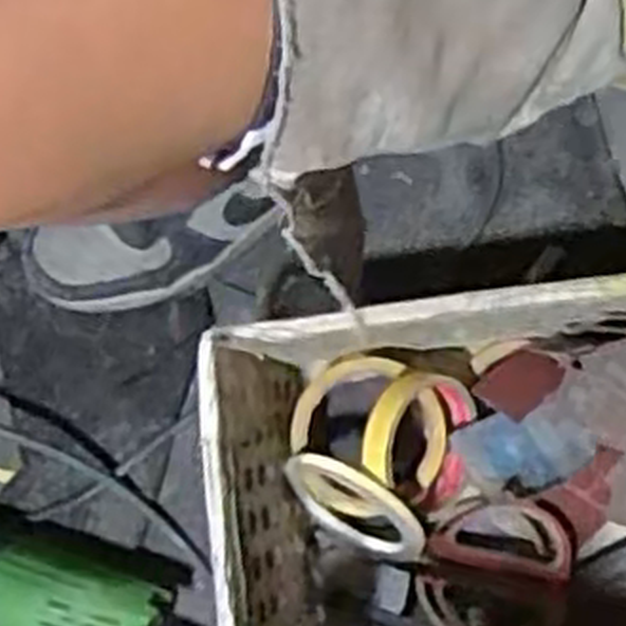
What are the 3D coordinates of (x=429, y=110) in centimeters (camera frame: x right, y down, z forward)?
(4.2, -7.4, 39.1)

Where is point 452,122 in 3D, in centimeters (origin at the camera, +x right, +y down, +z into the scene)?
(5.3, -7.2, 40.4)

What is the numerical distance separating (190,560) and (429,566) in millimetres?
159

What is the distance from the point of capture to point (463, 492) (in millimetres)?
707

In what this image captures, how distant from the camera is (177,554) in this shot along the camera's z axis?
75.7 centimetres

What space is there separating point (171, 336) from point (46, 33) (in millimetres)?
487

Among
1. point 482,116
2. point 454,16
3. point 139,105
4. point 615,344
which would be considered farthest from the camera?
point 615,344

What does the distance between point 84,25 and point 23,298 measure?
1.673ft

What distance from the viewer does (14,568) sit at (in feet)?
2.331

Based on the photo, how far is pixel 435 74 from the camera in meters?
0.380

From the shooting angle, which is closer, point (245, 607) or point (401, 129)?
point (401, 129)

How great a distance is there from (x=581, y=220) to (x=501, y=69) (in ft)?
1.201

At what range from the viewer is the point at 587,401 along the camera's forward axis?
0.687 meters

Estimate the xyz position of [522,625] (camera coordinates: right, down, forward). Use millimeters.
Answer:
(133, 195, 708)

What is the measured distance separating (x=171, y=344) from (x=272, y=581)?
0.622ft

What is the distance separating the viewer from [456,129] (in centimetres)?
40.9

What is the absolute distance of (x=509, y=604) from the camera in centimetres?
71.6

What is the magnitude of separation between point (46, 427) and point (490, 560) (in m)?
0.310

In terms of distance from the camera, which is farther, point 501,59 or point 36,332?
point 36,332

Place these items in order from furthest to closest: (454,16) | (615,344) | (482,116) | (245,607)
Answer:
(615,344) → (245,607) → (482,116) → (454,16)

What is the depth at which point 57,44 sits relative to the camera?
299 mm

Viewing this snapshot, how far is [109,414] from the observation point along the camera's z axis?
2.524 ft

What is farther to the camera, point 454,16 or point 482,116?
point 482,116
